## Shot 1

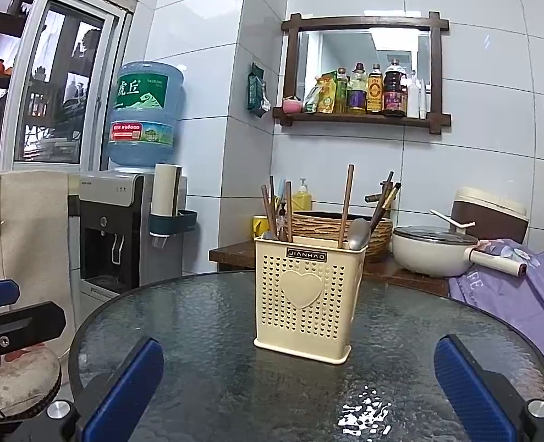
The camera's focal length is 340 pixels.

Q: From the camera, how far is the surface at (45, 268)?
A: 104.6 cm
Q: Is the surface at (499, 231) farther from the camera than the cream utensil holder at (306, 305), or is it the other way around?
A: the surface at (499, 231)
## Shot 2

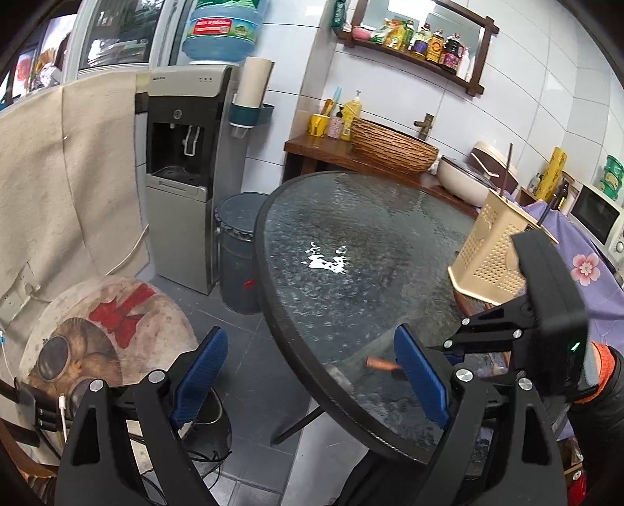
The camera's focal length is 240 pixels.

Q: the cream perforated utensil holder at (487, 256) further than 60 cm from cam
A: no
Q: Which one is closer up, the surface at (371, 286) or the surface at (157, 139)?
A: the surface at (371, 286)
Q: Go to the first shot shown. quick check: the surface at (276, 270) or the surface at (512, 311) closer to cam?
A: the surface at (276, 270)
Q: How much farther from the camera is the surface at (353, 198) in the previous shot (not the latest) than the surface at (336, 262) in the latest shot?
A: 113.0 cm
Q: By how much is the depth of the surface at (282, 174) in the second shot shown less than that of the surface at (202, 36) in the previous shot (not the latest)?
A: 30.3 cm
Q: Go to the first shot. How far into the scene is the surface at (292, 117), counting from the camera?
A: 147.5 cm
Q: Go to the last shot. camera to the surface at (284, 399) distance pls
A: 76.5 cm
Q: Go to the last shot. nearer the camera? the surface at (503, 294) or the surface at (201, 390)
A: the surface at (201, 390)
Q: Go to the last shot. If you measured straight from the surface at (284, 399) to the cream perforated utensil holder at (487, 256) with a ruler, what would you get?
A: 79.0 cm
